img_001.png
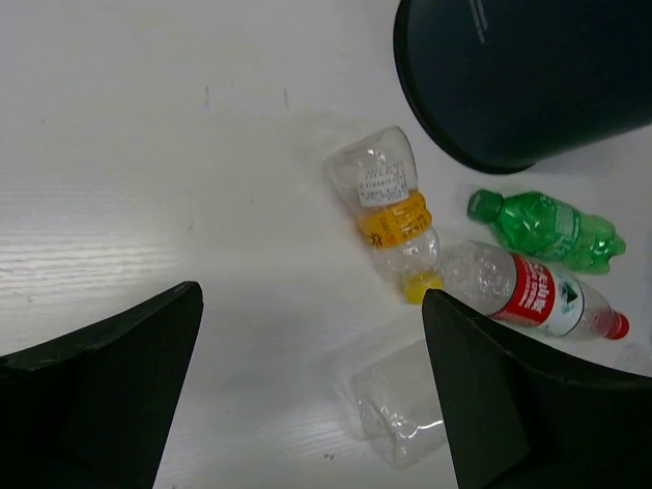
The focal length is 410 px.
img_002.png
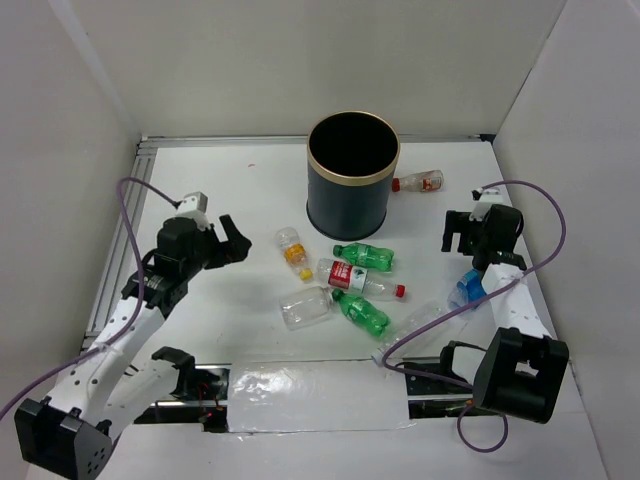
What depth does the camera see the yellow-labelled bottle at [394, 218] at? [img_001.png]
12.1 inches.

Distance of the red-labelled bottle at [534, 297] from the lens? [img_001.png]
13.6 inches.

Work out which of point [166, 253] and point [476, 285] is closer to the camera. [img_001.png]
Point [166, 253].

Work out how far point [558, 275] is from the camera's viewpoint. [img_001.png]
14.6 inches.

